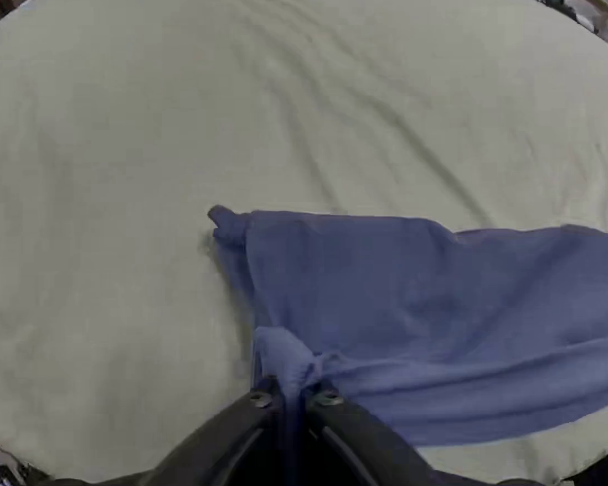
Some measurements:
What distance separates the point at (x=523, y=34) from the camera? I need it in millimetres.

approximately 431 mm

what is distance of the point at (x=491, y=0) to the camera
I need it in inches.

approximately 21.0 in

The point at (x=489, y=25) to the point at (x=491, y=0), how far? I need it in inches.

approximately 10.9 in

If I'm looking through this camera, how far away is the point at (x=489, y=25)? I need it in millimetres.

approximately 413 mm

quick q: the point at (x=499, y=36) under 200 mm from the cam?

no

